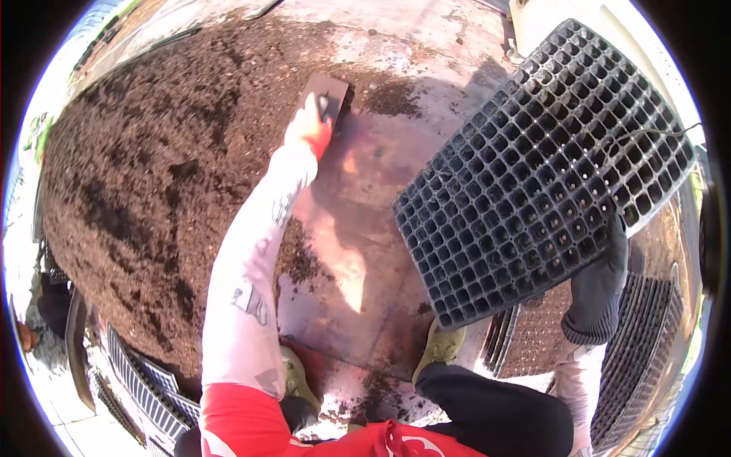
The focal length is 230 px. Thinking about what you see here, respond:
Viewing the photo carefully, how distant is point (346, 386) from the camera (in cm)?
54.0

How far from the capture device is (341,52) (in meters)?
0.513

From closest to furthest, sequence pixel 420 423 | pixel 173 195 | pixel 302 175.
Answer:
1. pixel 302 175
2. pixel 173 195
3. pixel 420 423

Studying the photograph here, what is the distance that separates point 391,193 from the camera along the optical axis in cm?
52.6

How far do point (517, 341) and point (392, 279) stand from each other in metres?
0.347

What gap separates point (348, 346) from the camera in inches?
21.24

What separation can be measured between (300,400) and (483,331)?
0.503 metres

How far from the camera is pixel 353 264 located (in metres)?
0.535

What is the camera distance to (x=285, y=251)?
52.1 centimetres

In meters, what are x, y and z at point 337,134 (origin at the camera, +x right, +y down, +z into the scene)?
(-0.058, -0.262, 0.528)

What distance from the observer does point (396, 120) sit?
51.6cm

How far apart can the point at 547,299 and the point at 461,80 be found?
2.072 feet

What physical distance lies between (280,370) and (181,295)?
0.491 m

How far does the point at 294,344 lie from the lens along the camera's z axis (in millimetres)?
542

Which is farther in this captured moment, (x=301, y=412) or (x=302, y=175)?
(x=301, y=412)

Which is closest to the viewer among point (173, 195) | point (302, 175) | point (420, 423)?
point (302, 175)

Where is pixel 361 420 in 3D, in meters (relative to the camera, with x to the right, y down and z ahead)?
(0.000, 0.522, 0.535)

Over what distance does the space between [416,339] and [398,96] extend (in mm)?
615

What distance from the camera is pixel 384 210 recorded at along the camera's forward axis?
1.728ft

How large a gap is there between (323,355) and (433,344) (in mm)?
274

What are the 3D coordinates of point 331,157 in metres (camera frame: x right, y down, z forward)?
(-0.072, -0.204, 0.534)

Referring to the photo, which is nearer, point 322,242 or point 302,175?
point 302,175

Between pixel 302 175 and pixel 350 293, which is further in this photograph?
pixel 350 293
